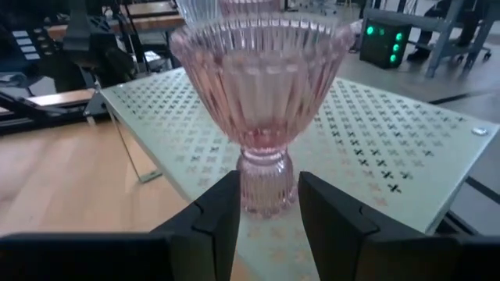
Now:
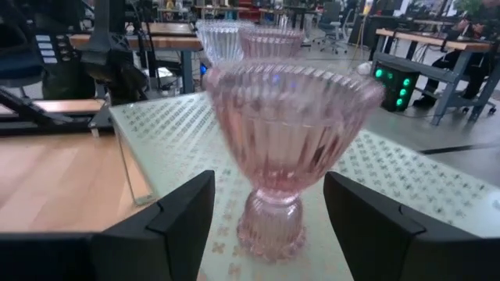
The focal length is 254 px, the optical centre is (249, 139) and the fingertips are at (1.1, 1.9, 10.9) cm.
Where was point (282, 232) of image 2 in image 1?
[273, 189]
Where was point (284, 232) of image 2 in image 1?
[275, 189]
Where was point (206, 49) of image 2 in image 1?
[187, 21]
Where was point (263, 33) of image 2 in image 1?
out of view
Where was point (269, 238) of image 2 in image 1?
[261, 196]
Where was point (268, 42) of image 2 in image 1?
[245, 2]
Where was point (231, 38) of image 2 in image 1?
[210, 5]
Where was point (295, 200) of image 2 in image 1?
[283, 154]
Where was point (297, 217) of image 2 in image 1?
[286, 172]
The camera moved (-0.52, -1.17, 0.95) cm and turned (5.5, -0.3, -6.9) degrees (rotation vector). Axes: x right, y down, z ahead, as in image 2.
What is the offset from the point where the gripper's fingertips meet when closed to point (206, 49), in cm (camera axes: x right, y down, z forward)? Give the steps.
Same point in image 1: (187, 21)
Lens distortion: small
Corrected for the turn = (187, 21) rotated by (-5.5, 0.3, 6.9) degrees = (203, 43)
Disparity in y = 43 - 49 = -6 px, too small to triangulate
Depth by eye: about 30.2 cm
Right of the camera = (x - centre x) * depth / focal length = (206 - 249) * 30.2 / 254 = -5.1 cm
Down from the camera = (y - centre y) * depth / focal length = (49 - 139) * 30.2 / 254 = -10.7 cm
From the fingertips = (right, down, depth) - fingertips = (-5.1, -10.7, 30.2) - (1.1, 1.9, 10.9) = (-6.2, -12.6, 19.3) cm
Would the fingertips close on that exact spot? no
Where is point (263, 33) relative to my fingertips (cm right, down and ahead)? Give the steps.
Same point in image 1: out of view, so can't triangulate
Depth by eye: about 25.5 cm
Right of the camera = (x - centre x) * depth / focal length = (263 - 249) * 25.5 / 254 = 1.4 cm
Down from the camera = (y - centre y) * depth / focal length = (33 - 139) * 25.5 / 254 = -10.6 cm
From the fingertips = (right, down, depth) - fingertips = (1.4, -10.6, 25.5) - (1.1, 1.9, 10.9) = (0.3, -12.5, 14.6) cm
Would the fingertips close on that exact spot? no
